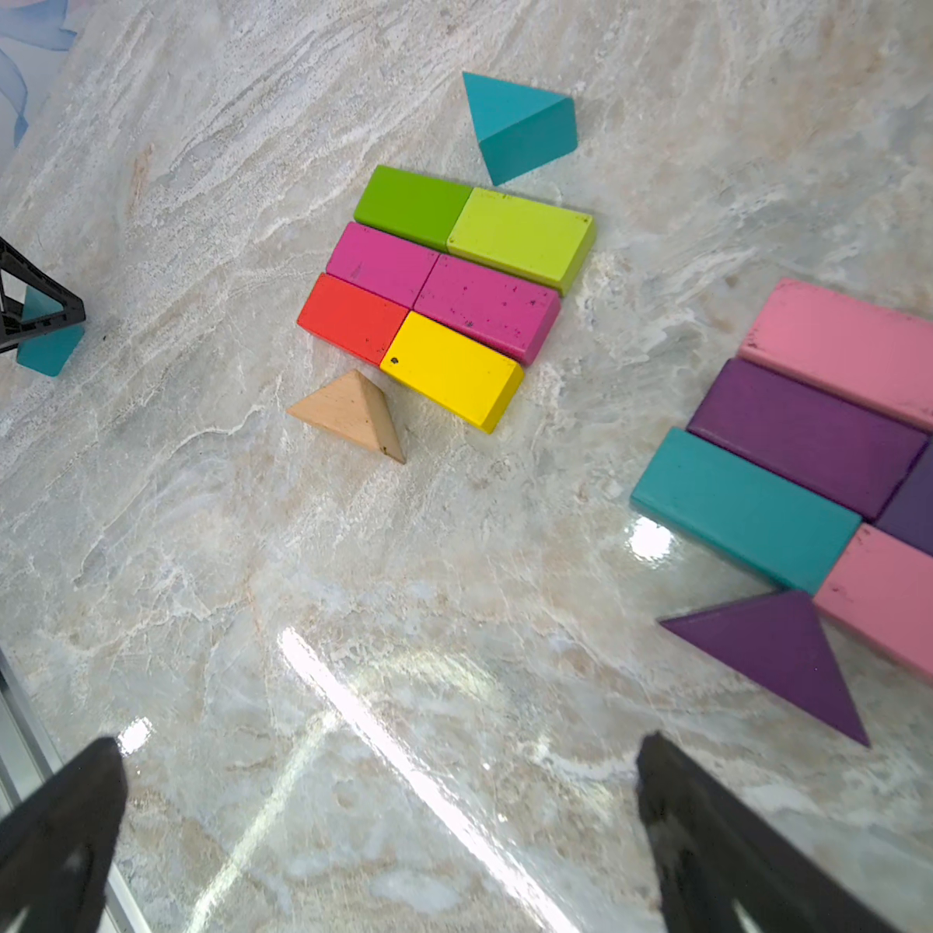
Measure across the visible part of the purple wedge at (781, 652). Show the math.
True span ≈ 2.8 cm
Edge pixels: (762, 686), (812, 601)
Span in pixels = √((812 - 762)² + (686 - 601)²) = 99 px
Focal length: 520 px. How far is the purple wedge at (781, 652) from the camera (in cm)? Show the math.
Distance from the camera = focal length · true span / span in pixels = 520 · 2.8 / 99 = 14.7 cm
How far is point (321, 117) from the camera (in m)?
0.325
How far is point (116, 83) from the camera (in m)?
0.437
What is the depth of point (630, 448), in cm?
21.2
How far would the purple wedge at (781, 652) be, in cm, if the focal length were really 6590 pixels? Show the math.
Distance from the camera = focal length · true span / span in pixels = 6590 · 2.8 / 99 = 186.4 cm
